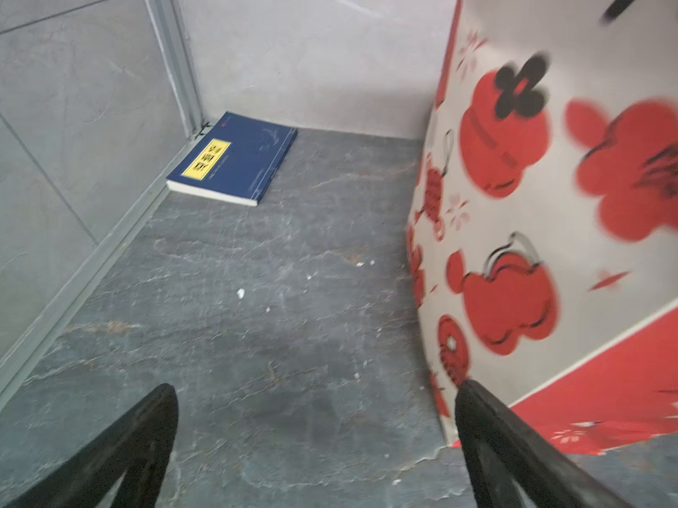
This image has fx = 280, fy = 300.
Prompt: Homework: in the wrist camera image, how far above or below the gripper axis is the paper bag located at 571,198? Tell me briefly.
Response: About 54 mm up.

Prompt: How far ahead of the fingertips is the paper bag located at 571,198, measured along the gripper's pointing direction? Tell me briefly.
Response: 36 mm more.

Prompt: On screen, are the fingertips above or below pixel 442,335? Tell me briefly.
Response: The fingertips appear below pixel 442,335 in the camera image.

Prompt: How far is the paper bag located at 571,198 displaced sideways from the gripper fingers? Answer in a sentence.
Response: It comes to 93 mm right.

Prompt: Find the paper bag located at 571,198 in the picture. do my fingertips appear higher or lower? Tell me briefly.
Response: The fingertips are lower in the picture.

